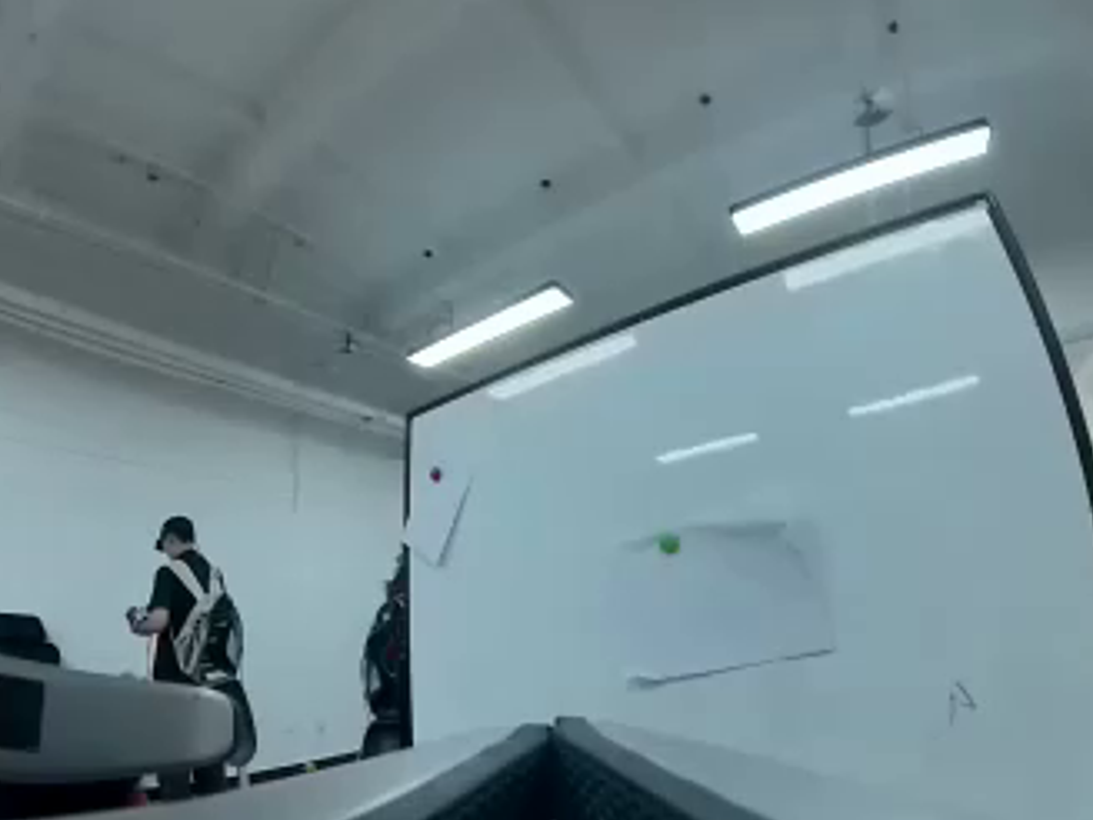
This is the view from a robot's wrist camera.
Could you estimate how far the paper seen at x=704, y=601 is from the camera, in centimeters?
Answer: I'd say 68 cm.
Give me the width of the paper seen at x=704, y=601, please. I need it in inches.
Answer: Probably around 8 in.
